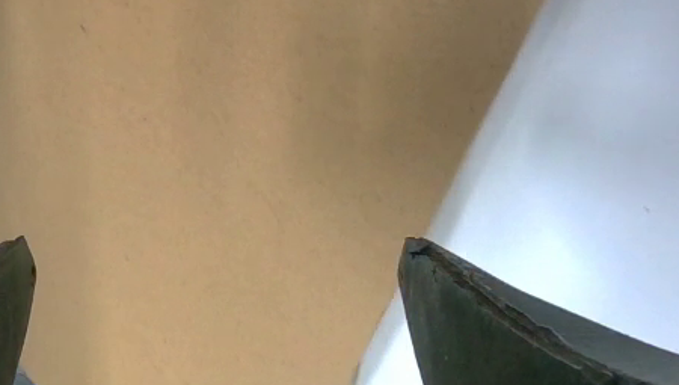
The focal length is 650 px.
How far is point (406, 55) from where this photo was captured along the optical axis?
191 mm

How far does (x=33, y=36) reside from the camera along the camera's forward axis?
27.3 centimetres

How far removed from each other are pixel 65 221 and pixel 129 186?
0.053m

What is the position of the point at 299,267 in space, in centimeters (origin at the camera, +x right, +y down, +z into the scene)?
(-1.5, 2.7, 23.6)

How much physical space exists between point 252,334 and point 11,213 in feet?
0.522

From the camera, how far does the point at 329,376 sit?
23.9 centimetres

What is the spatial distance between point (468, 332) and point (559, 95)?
9.7 centimetres

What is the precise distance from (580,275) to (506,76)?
2.48 inches

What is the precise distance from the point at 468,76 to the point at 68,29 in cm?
17.2

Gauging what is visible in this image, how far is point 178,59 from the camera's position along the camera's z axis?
0.787 ft

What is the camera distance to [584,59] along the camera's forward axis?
184mm

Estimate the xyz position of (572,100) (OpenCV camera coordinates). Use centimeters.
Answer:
(6.1, -2.5, 18.9)

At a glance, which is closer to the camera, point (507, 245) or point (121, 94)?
point (507, 245)

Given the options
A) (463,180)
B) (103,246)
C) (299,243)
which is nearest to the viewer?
(463,180)

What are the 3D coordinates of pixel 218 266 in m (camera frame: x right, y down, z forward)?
(-0.049, 0.030, 0.258)

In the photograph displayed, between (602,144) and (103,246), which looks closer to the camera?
(602,144)

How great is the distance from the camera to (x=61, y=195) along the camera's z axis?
0.973 ft

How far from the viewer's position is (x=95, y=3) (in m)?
0.251

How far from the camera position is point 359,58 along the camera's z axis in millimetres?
199

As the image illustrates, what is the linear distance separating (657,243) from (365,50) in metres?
0.094

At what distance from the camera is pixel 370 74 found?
0.650 ft

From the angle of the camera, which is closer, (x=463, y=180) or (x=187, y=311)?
(x=463, y=180)

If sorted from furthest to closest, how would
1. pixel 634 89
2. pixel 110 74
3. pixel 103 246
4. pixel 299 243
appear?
pixel 103 246 > pixel 110 74 > pixel 299 243 > pixel 634 89
